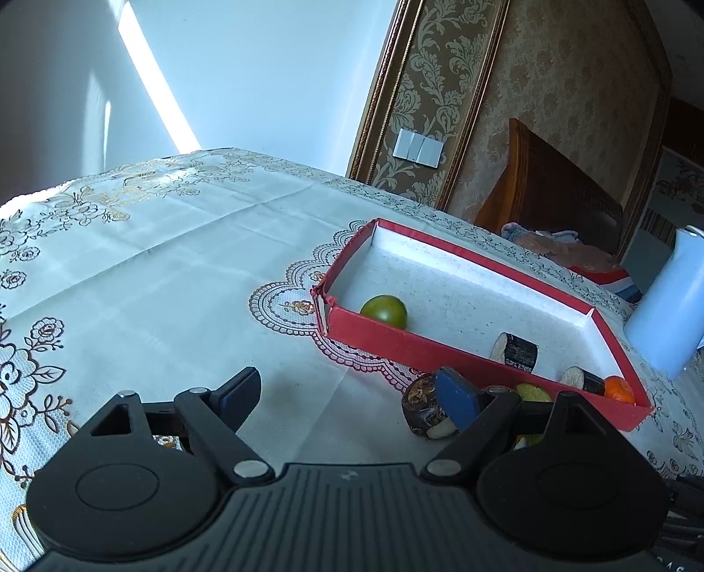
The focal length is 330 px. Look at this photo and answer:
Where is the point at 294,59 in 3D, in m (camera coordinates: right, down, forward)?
(-0.142, -0.620, 0.702)

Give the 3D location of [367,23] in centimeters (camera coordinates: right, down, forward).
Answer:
(5.2, -74.6, 68.2)

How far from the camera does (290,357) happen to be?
20.4cm

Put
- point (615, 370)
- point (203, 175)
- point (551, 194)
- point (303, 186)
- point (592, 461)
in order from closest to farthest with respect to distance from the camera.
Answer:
point (592, 461), point (615, 370), point (203, 175), point (303, 186), point (551, 194)

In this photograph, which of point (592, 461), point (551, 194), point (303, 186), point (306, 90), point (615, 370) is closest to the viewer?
point (592, 461)

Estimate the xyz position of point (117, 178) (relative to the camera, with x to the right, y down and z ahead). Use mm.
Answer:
(-348, -174, 386)

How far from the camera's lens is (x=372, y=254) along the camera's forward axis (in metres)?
0.36

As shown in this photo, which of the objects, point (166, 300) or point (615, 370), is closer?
point (166, 300)

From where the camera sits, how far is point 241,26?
0.60 m

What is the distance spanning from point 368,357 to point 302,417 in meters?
0.07

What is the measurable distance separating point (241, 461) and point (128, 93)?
0.92 m

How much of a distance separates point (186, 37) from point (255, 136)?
35.6 cm

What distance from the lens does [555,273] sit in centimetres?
55.5

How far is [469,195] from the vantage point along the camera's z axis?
119.6 cm

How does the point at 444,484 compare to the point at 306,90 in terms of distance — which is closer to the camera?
the point at 444,484

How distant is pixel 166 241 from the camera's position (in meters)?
0.28

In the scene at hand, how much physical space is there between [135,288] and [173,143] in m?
0.71

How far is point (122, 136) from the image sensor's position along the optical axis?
25.03 inches

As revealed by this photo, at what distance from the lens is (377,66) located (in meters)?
0.74

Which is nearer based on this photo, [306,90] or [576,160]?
[306,90]

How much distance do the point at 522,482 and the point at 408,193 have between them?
1051mm

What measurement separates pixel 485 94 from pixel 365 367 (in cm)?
116.1

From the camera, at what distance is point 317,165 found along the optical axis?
899 millimetres
